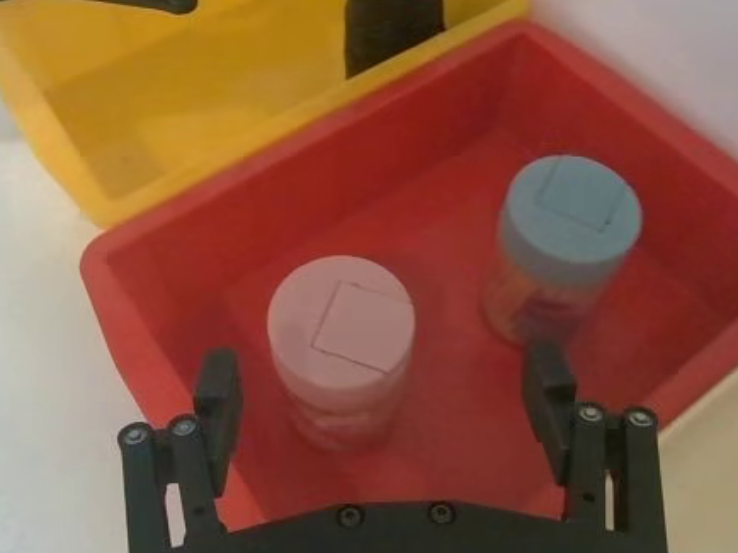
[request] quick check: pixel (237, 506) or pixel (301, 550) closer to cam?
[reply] Should be pixel (301, 550).
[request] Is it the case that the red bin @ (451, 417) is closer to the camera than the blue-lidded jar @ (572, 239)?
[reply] Nope.
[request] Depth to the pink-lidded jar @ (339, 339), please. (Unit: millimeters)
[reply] 217 millimetres or so.
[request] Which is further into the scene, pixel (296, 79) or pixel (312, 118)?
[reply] pixel (296, 79)
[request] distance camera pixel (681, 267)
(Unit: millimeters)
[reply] The camera is 309 millimetres from pixel (681, 267).
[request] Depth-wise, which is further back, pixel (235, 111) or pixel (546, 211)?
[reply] The farther one is pixel (235, 111).
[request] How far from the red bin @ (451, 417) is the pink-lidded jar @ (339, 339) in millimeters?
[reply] About 92 millimetres apart.
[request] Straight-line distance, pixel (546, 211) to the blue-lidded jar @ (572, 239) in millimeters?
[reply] The distance is about 14 millimetres.
